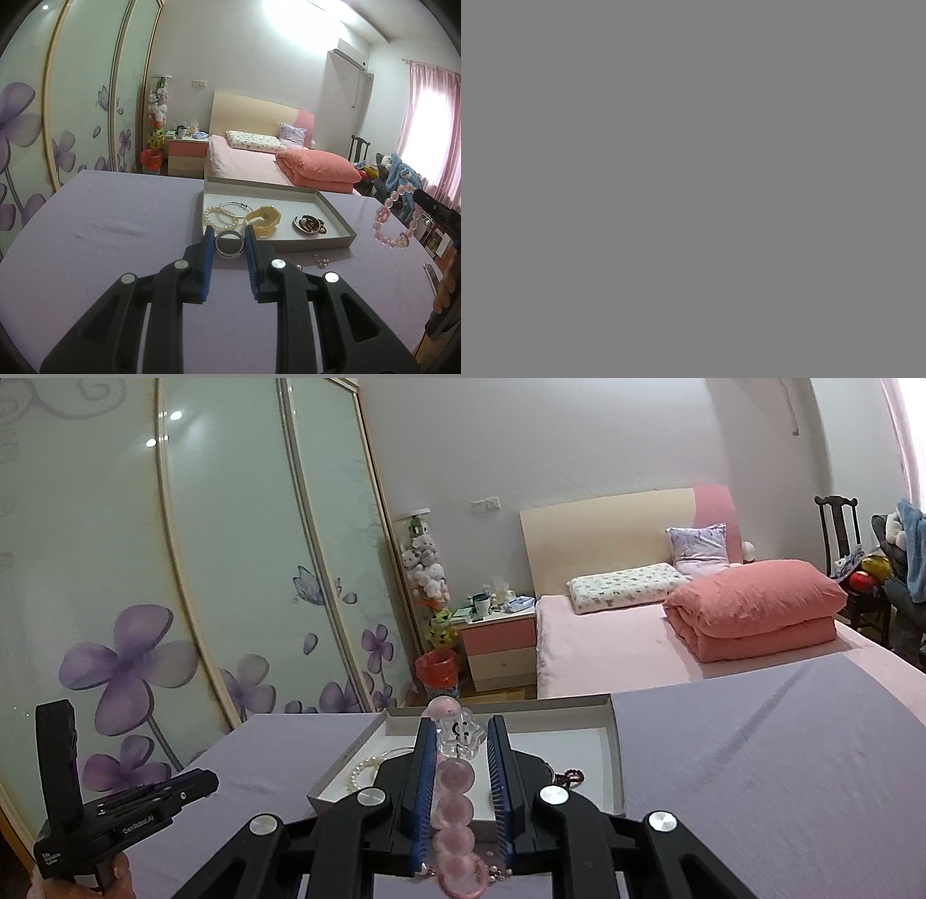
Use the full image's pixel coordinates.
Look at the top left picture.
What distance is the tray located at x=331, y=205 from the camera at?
approximately 0.409 metres
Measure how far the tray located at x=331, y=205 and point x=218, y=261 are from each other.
approximately 0.328 metres
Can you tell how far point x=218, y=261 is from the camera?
approximately 0.256 metres
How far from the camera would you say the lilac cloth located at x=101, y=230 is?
approximately 0.249 metres
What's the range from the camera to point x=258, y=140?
approximately 1.969 metres
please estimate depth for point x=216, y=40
approximately 1.623 metres
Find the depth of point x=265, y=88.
approximately 2.028 metres
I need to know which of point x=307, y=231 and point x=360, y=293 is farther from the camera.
point x=307, y=231
